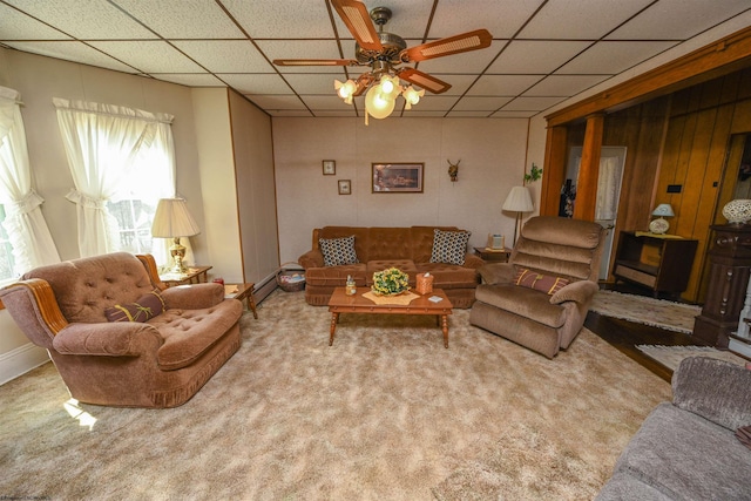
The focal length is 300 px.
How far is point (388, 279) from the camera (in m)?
2.84
